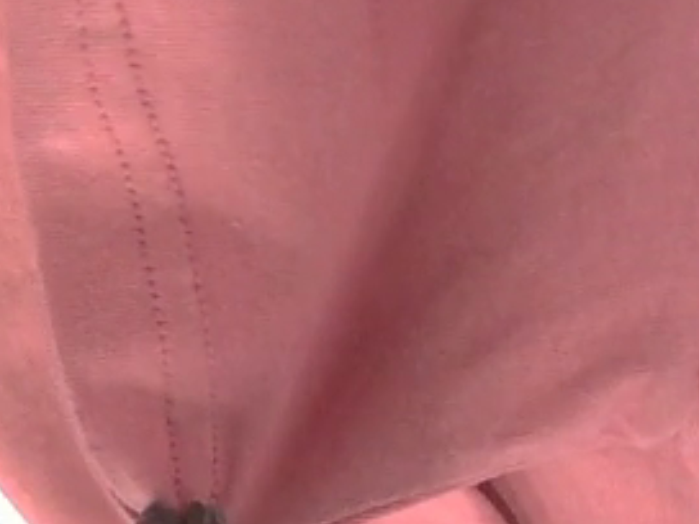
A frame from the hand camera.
- please estimate depth for the spot at pixel (147, 324)
- 0.146 meters
- I'd like the distance from the camera to the spot at pixel (227, 376).
- 0.149 meters
- Looking at this photo, what's the depth of the spot at pixel (659, 435)?
- 0.201 meters
- Need depth of the spot at pixel (199, 175) from the camera.
- 0.150 meters
- Give the 3D distance separating the spot at pixel (147, 324) and the spot at pixel (230, 57).
- 0.040 meters
- In this picture, how far from the camera is the spot at pixel (212, 155)?
- 0.150 meters
